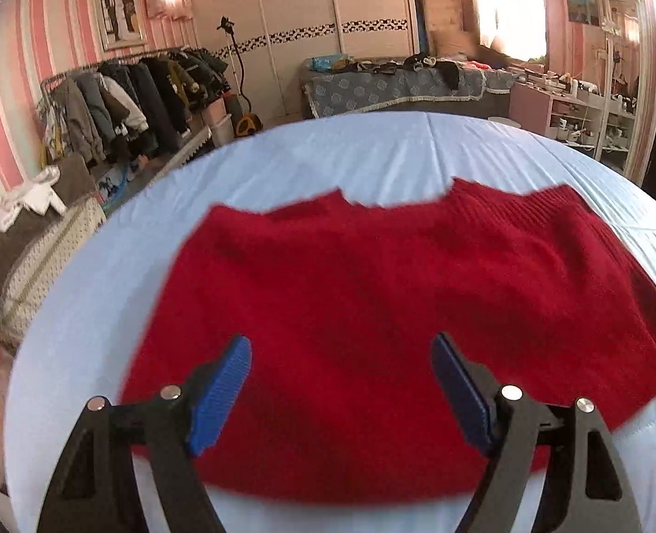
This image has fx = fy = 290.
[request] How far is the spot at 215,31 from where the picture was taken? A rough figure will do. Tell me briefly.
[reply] 8 ft.
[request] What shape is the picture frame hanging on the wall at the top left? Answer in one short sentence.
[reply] The picture frame is rectangular.
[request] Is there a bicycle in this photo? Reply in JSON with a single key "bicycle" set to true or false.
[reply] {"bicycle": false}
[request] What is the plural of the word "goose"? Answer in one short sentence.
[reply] The plural of "goose" is "geese".
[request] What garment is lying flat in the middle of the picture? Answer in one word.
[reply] Sweater
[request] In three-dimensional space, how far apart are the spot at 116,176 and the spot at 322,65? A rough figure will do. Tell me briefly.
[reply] It's about 8 ft.
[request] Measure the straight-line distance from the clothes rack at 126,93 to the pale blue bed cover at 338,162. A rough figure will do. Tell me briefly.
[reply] Approximately 5 ft.
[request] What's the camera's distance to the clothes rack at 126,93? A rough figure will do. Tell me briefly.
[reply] Approximately 4 ft.
